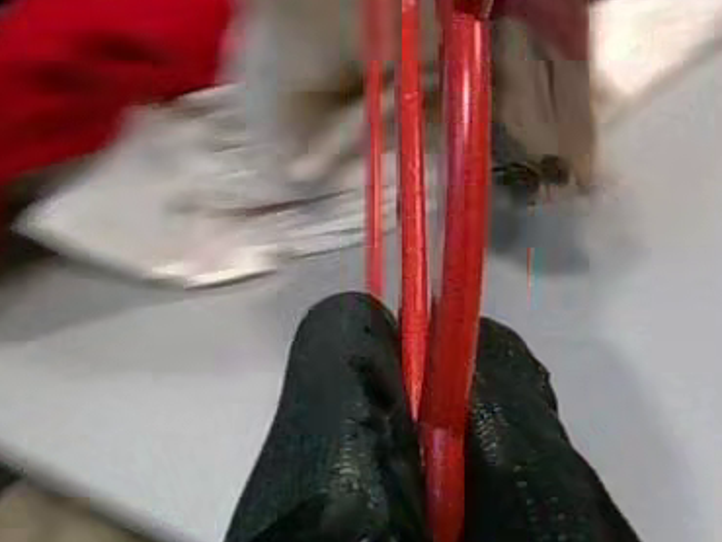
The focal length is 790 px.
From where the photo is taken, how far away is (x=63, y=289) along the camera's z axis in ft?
1.283

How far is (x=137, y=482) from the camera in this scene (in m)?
0.261

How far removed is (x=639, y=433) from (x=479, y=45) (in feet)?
0.614

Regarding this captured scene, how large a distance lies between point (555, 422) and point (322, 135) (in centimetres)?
29.3

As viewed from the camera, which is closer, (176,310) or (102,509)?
(102,509)

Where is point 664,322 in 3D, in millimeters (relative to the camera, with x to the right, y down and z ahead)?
(104, 18, 269)

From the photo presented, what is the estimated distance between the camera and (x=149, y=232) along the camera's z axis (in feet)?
1.301

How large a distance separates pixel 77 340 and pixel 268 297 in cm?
8.9

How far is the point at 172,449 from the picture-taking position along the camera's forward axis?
0.890 feet

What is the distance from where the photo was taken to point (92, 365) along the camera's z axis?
328 millimetres

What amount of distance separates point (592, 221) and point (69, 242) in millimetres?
259

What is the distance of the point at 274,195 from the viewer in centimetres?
39.9

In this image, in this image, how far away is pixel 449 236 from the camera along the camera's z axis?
0.210ft

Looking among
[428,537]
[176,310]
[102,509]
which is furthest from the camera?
[176,310]

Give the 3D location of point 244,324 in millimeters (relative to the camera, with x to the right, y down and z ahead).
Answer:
(-49, 23, 327)

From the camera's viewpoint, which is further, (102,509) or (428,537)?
(102,509)

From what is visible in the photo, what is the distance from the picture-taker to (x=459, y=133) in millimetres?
67
